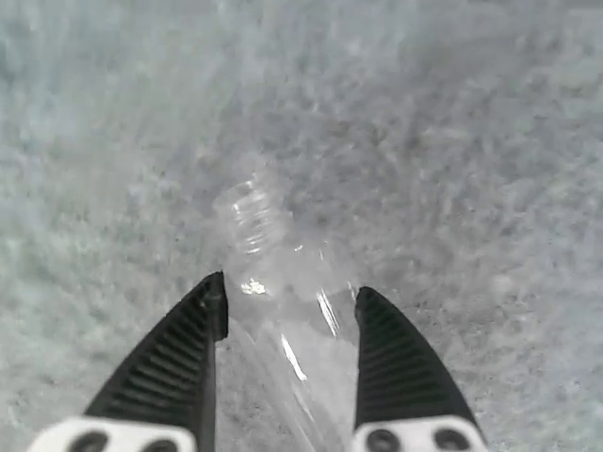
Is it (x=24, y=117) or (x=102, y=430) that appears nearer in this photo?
(x=102, y=430)

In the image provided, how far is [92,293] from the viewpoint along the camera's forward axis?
15.7 cm

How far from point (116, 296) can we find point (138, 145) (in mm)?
57

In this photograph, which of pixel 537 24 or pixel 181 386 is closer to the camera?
pixel 181 386

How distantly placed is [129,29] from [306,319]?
110 mm

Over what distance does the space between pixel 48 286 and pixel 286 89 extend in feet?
0.368

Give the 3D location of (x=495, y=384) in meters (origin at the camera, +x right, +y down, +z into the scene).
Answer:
(0.076, 0.065, 0.176)

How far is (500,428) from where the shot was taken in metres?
0.183

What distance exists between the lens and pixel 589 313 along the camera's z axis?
0.166m

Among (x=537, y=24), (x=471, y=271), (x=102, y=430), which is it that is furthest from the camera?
(x=471, y=271)

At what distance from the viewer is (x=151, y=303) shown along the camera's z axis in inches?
6.25

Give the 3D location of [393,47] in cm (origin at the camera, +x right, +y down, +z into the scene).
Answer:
(2.6, -5.6, 13.4)

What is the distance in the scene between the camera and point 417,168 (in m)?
0.146

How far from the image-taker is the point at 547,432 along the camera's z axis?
0.604 ft

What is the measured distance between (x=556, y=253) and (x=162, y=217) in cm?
14.4

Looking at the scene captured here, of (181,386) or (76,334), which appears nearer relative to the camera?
(181,386)

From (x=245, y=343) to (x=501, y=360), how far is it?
0.338 ft

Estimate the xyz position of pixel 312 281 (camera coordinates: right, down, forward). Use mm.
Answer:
(1, 19, 148)

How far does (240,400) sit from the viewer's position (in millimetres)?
172

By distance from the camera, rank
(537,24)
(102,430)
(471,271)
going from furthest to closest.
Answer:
(471,271) → (537,24) → (102,430)

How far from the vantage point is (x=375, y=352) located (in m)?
0.103

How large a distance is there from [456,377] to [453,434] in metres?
0.106

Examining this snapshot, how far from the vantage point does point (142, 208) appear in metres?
0.148
